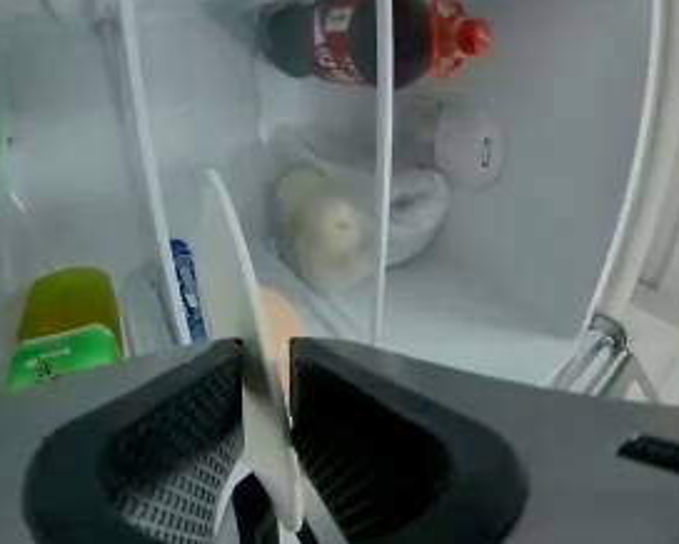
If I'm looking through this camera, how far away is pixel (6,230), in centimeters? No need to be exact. 36 cm
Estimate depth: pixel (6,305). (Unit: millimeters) 347 mm
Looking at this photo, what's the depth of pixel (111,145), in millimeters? 404 mm
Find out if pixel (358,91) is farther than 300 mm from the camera Yes
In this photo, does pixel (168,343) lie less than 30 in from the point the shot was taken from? Yes
